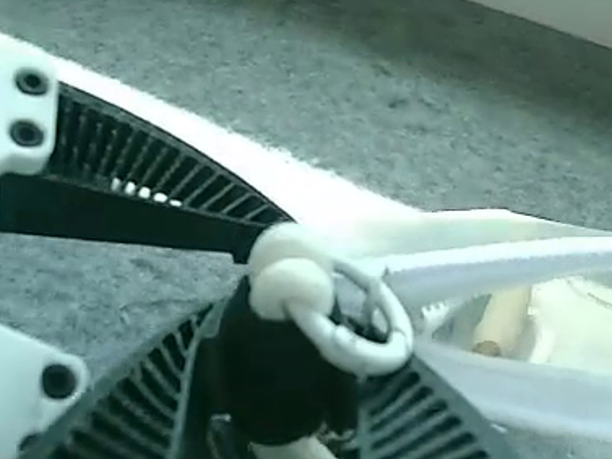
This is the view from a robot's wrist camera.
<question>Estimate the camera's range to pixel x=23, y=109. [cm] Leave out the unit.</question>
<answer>12.9</answer>
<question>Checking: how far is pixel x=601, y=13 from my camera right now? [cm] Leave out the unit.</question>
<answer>47.3</answer>
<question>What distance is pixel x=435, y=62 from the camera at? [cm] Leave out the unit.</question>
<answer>45.9</answer>
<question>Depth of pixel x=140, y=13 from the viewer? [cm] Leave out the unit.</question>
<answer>46.6</answer>
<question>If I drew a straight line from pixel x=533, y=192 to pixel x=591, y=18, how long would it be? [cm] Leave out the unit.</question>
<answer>16.6</answer>
